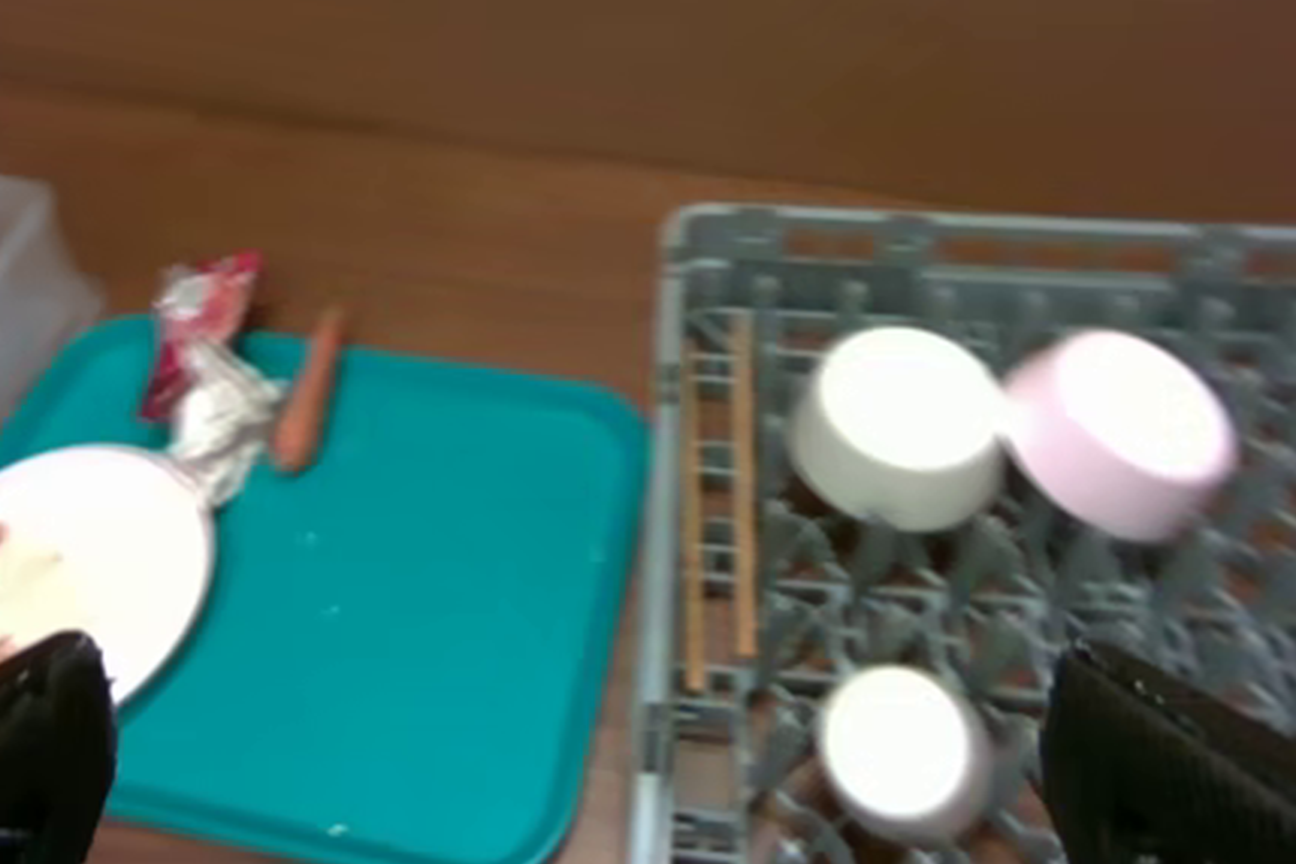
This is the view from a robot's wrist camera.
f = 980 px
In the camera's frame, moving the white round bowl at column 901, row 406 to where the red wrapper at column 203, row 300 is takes 42.7 cm left, 6.0 cm up and 15.4 cm forward.
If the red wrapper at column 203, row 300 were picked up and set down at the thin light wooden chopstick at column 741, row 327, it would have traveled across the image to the right.
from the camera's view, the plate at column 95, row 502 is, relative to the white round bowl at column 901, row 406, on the left.
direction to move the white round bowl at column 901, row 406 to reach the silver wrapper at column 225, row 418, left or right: left
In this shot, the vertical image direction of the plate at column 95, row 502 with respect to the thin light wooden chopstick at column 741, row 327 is down.
